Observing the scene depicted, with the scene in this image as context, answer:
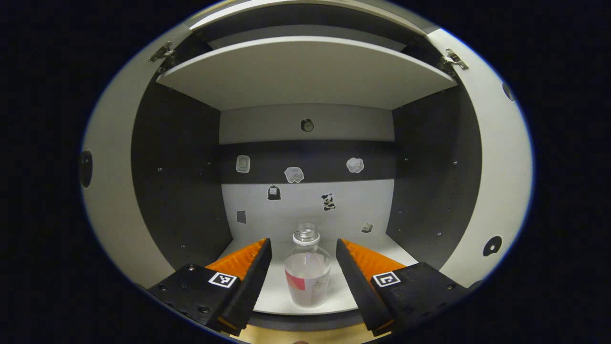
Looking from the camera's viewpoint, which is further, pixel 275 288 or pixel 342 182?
pixel 342 182

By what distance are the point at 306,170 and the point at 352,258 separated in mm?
280

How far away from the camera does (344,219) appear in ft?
1.265

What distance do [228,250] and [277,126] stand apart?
400 millimetres

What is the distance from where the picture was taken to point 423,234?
232 millimetres

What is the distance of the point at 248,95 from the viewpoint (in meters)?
0.274

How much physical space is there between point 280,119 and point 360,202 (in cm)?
31.8

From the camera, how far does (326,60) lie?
6.24 inches

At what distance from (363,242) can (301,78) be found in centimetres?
47.3

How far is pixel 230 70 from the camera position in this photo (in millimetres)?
162

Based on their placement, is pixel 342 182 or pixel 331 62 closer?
pixel 331 62

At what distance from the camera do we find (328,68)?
7.18 inches

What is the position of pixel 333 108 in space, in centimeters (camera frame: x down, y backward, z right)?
(-18.8, -35.0, 7.3)

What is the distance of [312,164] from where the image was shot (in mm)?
368

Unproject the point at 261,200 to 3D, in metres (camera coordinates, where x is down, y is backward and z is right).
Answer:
(0.079, -0.383, -0.113)

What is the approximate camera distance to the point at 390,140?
1.175 ft

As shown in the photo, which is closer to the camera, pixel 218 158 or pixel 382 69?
pixel 382 69

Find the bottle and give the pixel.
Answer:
(308, 269)
